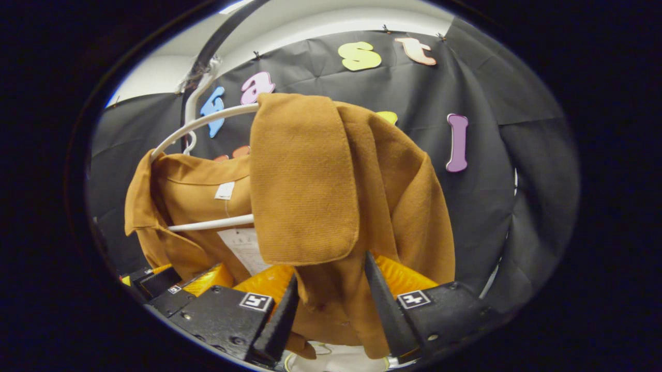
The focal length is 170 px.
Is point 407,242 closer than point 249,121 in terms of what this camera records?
Yes

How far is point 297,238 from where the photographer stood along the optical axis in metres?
0.08

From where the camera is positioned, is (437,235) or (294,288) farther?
(437,235)

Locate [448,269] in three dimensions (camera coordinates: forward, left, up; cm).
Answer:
(12.9, -12.9, -10.0)

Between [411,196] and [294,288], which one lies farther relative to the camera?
[411,196]

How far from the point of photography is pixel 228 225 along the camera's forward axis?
0.377 ft

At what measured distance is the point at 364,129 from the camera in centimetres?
10.2

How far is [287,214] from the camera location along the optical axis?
8.2cm

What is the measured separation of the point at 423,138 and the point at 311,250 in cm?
70.6

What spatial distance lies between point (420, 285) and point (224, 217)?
15.8 cm

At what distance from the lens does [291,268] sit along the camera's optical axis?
11.2 cm

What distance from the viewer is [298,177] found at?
0.09 m

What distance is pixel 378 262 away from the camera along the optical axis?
0.379ft

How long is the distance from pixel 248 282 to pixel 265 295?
19 millimetres

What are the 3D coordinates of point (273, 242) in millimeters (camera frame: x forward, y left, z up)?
(79, 31, -31)

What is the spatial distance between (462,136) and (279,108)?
0.82 m

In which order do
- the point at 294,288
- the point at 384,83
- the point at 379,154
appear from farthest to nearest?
the point at 384,83 > the point at 379,154 > the point at 294,288

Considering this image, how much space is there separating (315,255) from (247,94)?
907 millimetres

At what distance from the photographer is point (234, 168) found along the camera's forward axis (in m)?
0.14

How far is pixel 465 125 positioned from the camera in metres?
0.54

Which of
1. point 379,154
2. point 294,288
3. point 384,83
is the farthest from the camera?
point 384,83

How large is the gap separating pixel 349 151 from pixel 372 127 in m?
0.03

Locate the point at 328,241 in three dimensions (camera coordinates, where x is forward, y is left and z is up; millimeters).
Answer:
(83, 2, -31)
